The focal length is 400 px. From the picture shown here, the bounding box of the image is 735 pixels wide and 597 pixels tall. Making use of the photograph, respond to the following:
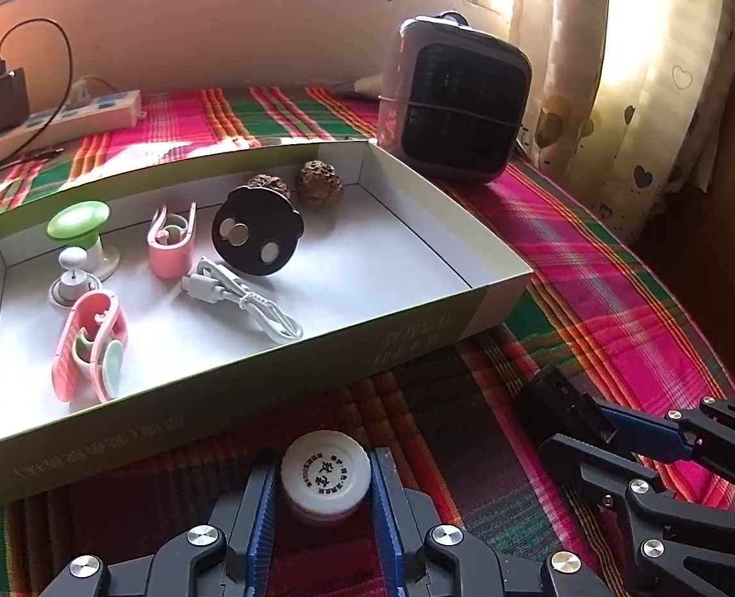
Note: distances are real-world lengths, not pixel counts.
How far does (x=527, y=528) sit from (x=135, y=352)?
0.550 feet

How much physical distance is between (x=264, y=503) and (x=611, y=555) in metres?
0.14

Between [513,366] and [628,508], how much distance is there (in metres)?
0.09

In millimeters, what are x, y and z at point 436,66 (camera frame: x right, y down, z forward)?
(53, -170, 249)

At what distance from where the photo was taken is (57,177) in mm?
232

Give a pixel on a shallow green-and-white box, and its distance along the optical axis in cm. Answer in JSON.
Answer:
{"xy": [220, 391], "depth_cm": 10.5}

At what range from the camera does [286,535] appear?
103mm

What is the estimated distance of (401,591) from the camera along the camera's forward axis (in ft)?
0.20

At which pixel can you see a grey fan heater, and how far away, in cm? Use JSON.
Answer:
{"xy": [451, 97], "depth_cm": 26.5}

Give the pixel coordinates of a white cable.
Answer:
(246,303)

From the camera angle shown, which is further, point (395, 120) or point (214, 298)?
point (395, 120)

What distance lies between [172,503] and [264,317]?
0.08 metres

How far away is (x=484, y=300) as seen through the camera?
163mm

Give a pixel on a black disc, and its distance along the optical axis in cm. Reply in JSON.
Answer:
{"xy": [257, 239], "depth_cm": 17.8}

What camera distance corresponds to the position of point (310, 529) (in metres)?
0.11

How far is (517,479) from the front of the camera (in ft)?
0.44

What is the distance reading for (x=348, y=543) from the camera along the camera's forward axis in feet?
0.35

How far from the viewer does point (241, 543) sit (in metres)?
0.07

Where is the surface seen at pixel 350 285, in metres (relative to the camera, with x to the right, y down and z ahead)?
(-0.008, -0.006, 0.192)

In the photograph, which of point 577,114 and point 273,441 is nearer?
point 273,441

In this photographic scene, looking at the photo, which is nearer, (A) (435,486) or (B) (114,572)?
(B) (114,572)

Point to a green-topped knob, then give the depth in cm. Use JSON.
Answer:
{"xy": [79, 225], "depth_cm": 14.3}

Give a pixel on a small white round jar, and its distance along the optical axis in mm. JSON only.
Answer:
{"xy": [326, 471], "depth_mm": 104}
